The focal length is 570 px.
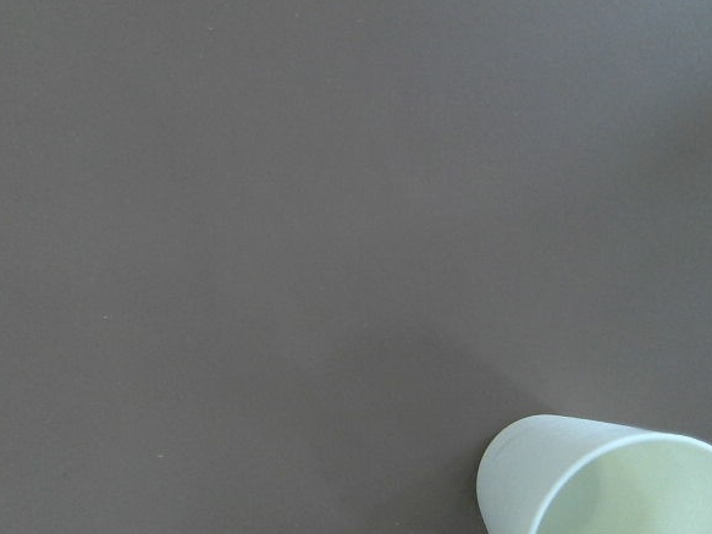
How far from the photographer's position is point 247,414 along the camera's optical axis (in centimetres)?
23.5

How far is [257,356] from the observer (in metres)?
0.237

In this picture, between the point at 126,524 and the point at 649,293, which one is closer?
the point at 126,524

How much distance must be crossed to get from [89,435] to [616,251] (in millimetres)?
235

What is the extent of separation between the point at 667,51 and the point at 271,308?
21.3 cm

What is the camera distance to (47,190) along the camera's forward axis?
23.7 centimetres

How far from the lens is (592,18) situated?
25.7 cm

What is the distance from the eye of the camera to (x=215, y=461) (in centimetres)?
23.2

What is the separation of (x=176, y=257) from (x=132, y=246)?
0.018m

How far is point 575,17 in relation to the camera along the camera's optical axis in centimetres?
25.6

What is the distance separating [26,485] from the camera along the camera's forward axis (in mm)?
227

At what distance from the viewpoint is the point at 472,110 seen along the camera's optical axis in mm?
250

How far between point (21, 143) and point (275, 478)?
0.570 ft

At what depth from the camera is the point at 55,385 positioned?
0.758 feet

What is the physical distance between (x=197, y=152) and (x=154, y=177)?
0.021 m

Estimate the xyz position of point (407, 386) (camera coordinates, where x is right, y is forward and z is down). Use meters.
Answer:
(0.022, 0.239, 0.050)

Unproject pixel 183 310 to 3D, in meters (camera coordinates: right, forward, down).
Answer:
(-0.071, 0.236, 0.018)

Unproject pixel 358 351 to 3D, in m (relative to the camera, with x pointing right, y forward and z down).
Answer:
(0.001, 0.239, 0.035)

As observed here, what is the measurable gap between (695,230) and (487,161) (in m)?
0.099
